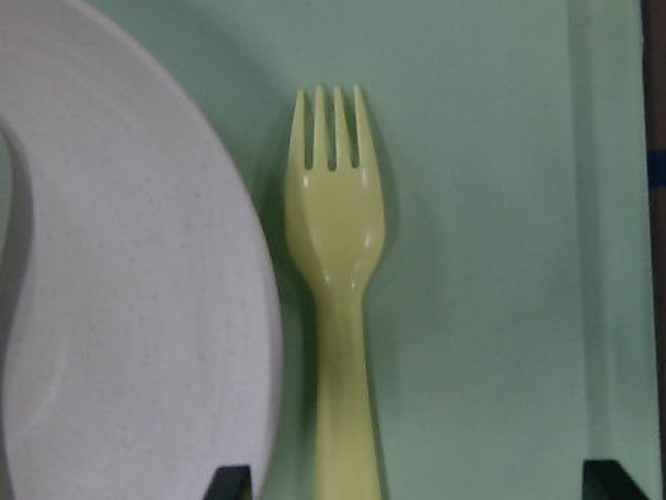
From where this photo was taken, how far away is the spot at [301, 132]? -> 18.7 cm
What depth would a depth sensor at the camera report for the spot at [159, 169]? -> 19.1 cm
Find the distance between the spot at [452, 71] and the camera. -> 18.6 cm
How far is the spot at [20, 472] from me, looking through this camera? -> 20.0 cm
Checking: how far is the spot at [24, 370] from my camera right now? -> 19.9 cm
Depth of the spot at [624, 126] from the viewer? -> 18.0 cm
